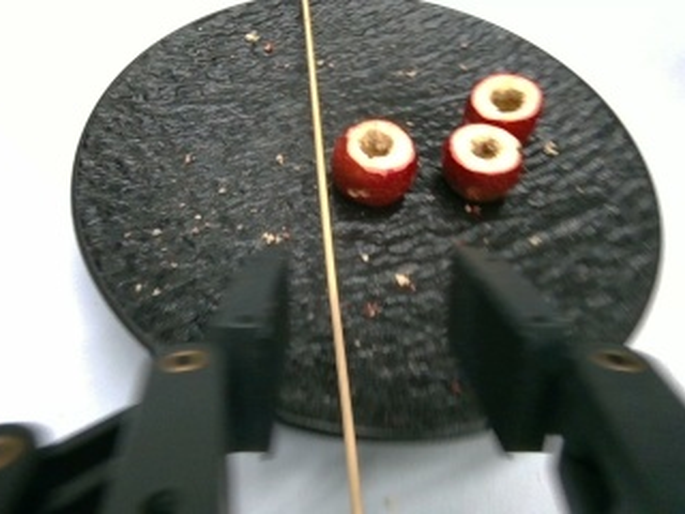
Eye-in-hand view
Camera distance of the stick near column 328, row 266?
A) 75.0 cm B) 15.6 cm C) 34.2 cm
B)

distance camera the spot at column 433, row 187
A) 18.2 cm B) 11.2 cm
A)

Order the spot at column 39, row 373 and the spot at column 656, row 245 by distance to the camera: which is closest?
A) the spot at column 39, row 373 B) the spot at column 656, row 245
A)

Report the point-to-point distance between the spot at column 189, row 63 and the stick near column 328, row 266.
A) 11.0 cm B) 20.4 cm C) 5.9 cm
A)

